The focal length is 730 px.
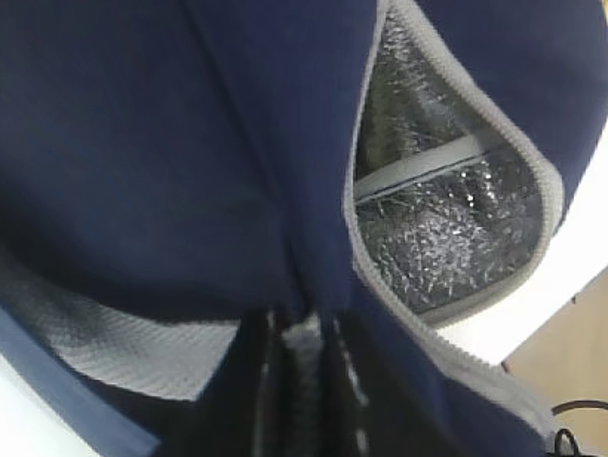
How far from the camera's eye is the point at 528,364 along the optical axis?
1409 mm

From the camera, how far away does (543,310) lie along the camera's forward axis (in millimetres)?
384

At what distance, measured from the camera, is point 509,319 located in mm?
374

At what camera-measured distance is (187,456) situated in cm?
7.8

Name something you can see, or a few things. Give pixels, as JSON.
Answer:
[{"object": "lunch bag", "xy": [143, 64]}]

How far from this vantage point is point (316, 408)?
0.103 meters

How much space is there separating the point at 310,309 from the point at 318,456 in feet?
0.071

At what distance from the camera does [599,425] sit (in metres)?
1.480

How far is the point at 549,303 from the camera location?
38.6 centimetres

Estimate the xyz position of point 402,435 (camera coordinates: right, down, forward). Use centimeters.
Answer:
(1.1, 2.3, 8.3)

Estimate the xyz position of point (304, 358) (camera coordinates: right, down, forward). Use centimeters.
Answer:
(0.0, 1.8, 10.4)

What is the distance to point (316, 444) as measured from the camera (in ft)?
0.337

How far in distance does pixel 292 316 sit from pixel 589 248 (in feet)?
1.041
